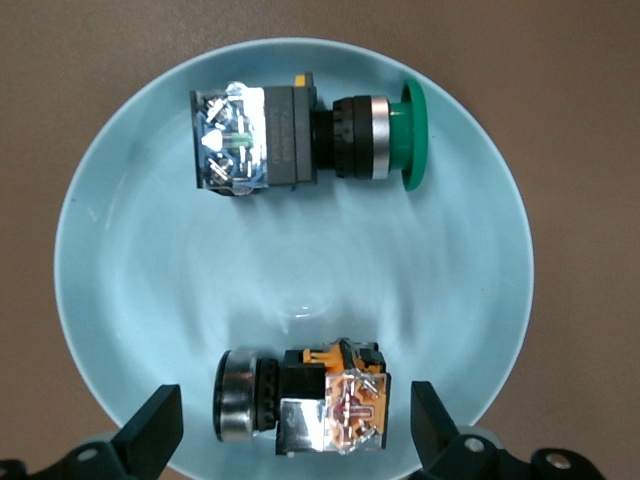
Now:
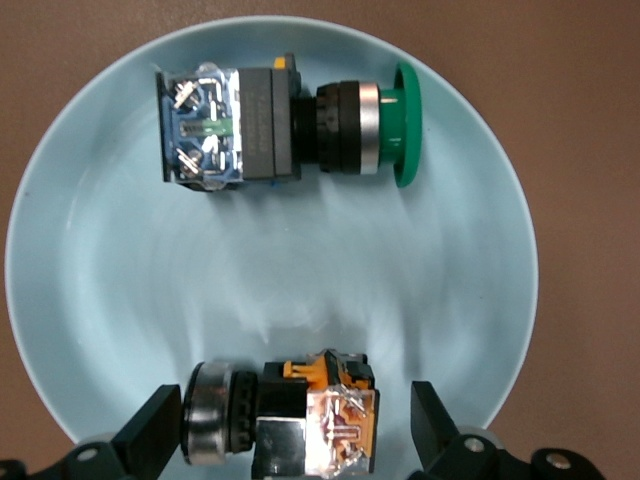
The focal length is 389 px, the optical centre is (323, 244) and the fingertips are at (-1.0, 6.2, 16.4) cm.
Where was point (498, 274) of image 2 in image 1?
[497, 269]
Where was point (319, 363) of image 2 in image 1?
[335, 350]
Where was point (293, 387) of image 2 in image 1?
[312, 371]
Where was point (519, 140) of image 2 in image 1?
[516, 145]
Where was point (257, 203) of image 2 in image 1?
[277, 206]
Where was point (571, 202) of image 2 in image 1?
[565, 201]
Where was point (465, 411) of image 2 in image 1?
[466, 401]
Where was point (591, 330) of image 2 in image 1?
[584, 319]
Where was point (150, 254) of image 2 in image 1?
[180, 253]
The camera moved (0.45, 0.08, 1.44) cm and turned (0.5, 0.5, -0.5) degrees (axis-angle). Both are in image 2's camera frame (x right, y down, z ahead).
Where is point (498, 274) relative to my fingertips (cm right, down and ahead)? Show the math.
Same point in image 1: (497, 269)
Lens distortion: small
With the camera's turn undone = (497, 269) rotated by (-0.5, -0.5, 0.5) degrees = (493, 274)
Shift in x = 493 - 498 = -5 px, too small to triangulate
Estimated depth ≈ 14.6 cm
Right of the camera = (x - centre x) · depth / focal length = (498 - 323) · 14.6 / 389 = 6.6 cm
Down from the camera = (y - centre y) · depth / focal length = (274 - 244) · 14.6 / 389 = 1.1 cm
Offset = (right, down, depth) - fingertips = (6.6, 1.1, 14.6) - (-1.0, 6.2, 16.4) = (7.6, -5.1, -1.8) cm
Between the fingers? no
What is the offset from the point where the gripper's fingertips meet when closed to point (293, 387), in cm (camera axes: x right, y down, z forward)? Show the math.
Same point in image 1: (312, 371)
Lens distortion: small
With the camera's turn undone = (312, 371) rotated by (-0.5, -0.5, 0.5) degrees = (307, 375)
Shift in x = 307 - 293 = 14 px
Pixels from centre = 307 - 323 = -16 px
Depth = (focal length · move right - pixels from centre · move ahead) / shift = (389 · 0.45 - (-16) · 1.44) / 14 = (175.05 - (-23.04)) / 14 = 198.09 / 14 = 14.1 cm
Right of the camera = (x - centre x) · depth / focal length = (293 - 323) · 14.1 / 389 = -1.1 cm
Down from the camera = (y - centre y) · depth / focal length = (387 - 244) · 14.1 / 389 = 5.2 cm
Offset = (right, down, depth) - fingertips = (-1.1, 5.2, 14.1) - (-1.0, 6.2, 16.4) = (-0.1, -1.0, -2.3) cm
Between the fingers? maybe
